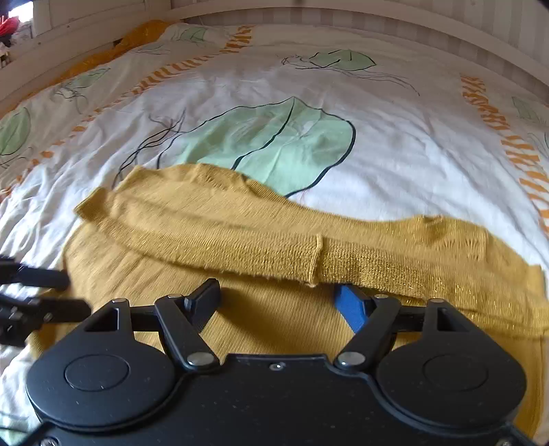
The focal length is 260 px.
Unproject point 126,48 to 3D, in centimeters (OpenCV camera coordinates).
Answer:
(-58.6, -68.0, 68.1)

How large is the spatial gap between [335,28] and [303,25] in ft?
0.375

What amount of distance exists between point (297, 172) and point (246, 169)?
0.052m

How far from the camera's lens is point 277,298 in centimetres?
14.1

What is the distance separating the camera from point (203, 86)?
1.476 feet

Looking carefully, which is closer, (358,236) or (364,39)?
(358,236)

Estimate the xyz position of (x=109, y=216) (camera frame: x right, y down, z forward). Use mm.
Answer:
(-146, -7, 188)

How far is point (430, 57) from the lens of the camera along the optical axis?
0.597 m

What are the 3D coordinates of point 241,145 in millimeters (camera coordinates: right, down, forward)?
(-43, -92, 288)

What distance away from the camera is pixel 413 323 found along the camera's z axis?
82 millimetres

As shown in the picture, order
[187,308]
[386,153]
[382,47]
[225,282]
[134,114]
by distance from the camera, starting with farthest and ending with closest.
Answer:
[382,47], [134,114], [386,153], [225,282], [187,308]

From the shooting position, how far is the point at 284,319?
132mm

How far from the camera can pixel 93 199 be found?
187 mm

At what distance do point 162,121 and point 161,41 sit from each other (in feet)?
2.325

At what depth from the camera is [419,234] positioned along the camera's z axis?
0.553 feet

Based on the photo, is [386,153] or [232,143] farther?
[232,143]

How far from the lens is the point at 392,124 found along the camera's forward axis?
0.303m

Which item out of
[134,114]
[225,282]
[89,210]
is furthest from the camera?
[134,114]

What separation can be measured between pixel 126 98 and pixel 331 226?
536mm

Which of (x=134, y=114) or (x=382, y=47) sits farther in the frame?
(x=382, y=47)

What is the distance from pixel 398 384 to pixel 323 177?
197mm

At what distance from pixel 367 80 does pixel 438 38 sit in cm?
52.3

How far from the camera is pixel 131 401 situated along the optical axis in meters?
0.037
